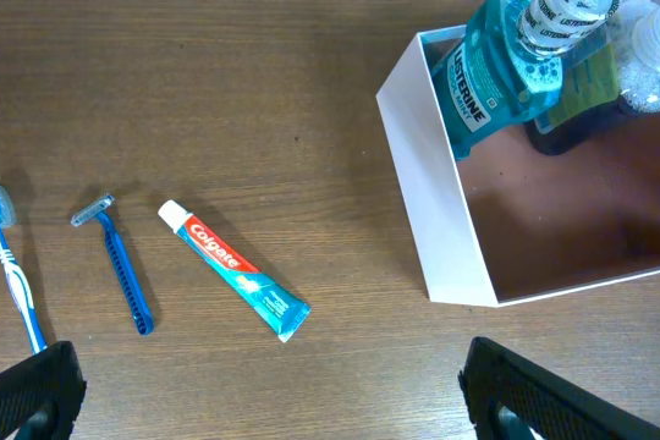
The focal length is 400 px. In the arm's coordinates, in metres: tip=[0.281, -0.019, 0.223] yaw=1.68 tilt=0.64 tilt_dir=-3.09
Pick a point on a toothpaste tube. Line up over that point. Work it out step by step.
Toothpaste tube: pixel (279, 307)
Spot straight below the gripper: (262, 316)
Offset right in the picture ≈ 0.014 m
Offset up in the picture ≈ 0.007 m
Picture right, in the arm's axes = (cos(yaw), sin(yaw)) = (cos(1.68), sin(1.68)) = (-0.109, 0.994)
Picture up, in the arm's axes = (-sin(yaw), cos(yaw)) = (-0.994, -0.109)
Move = offset right · picture right + offset up · picture up = 0.014 · (-0.109, 0.994) + 0.007 · (-0.994, -0.109) = (-0.008, 0.013) m
Goal = tip + move = (0.281, -0.019) + (-0.008, 0.013) = (0.273, -0.006) m
Length of the move = √((-0.008)² + 0.013²) = 0.015 m
Lined up before moving (within 0.02 m)? 0.015 < 0.02, so yes
